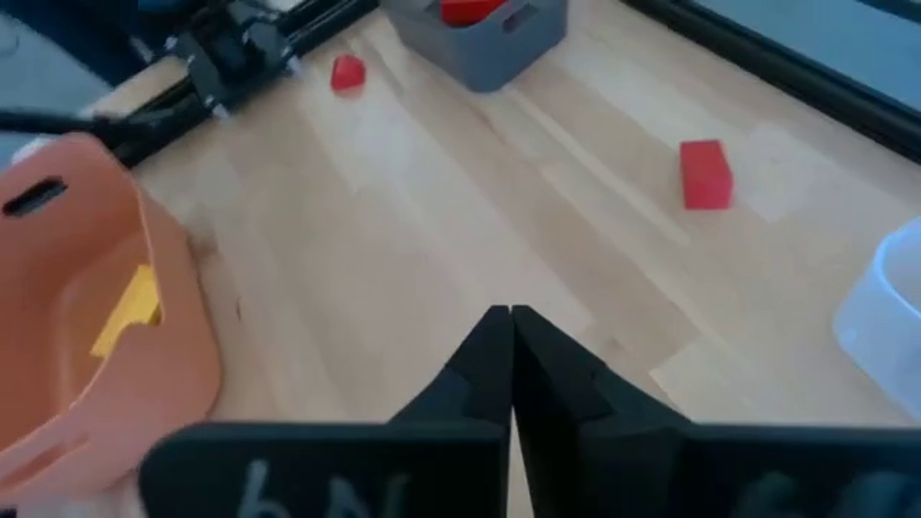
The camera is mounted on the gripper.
Q: Measuring each object's horizontal distance from the right edge of the image, which is closer, the red block seen at (705, 167) or the yellow block seen at (135, 310)?
A: the red block
Q: Suppose an object were set at the exact midpoint of the yellow block seen at (135, 310) and the red block seen at (705, 167). Would it show up left of the yellow block seen at (135, 310) in the image?
A: no
Q: Cropping in from just one edge, from which edge, top or bottom, would the yellow block seen at (135, 310) survive longer than the red block seen at (705, 167)?
A: top
